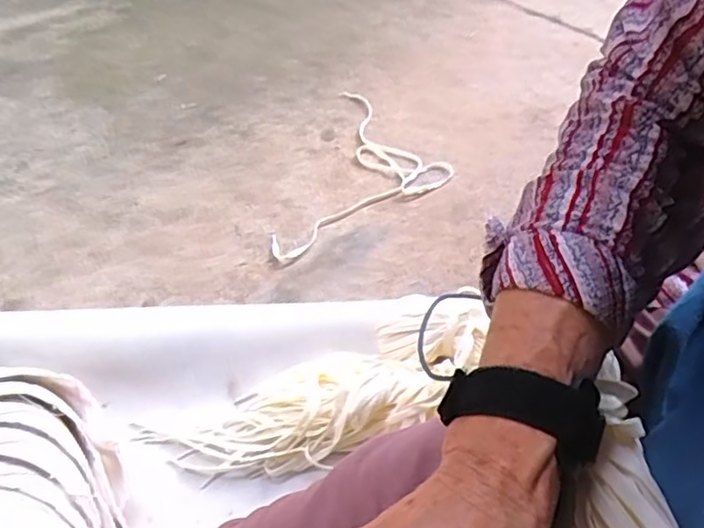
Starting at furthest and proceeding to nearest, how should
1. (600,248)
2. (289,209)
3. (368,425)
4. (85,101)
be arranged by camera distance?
1. (85,101)
2. (289,209)
3. (368,425)
4. (600,248)

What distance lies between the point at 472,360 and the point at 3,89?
132.4 centimetres

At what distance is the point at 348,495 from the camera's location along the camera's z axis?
30.6 cm

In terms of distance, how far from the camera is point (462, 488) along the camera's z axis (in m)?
0.228

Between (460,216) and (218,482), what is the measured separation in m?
0.542

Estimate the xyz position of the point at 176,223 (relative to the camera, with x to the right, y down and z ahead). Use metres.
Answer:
(-0.283, -0.067, 1.038)

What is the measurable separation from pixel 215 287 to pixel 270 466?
316mm

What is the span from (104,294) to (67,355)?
16.8 centimetres

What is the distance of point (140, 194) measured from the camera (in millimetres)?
1102

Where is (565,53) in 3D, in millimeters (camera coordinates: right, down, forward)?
(495, -485, 1409)

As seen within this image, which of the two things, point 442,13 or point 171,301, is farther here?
point 442,13

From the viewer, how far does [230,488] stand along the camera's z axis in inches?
27.05

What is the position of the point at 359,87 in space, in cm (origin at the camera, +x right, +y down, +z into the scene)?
(1.8, -37.3, 131.6)

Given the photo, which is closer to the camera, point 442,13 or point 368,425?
point 368,425

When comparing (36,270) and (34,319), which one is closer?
(34,319)

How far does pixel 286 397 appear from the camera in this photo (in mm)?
725

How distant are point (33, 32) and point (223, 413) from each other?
1443 mm

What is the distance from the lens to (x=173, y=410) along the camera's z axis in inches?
29.66

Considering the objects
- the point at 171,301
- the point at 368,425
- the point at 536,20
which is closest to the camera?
the point at 368,425

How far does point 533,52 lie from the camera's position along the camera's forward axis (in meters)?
1.400

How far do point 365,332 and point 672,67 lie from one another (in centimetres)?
54.2

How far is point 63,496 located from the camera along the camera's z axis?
0.556 meters

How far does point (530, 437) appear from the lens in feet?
0.750
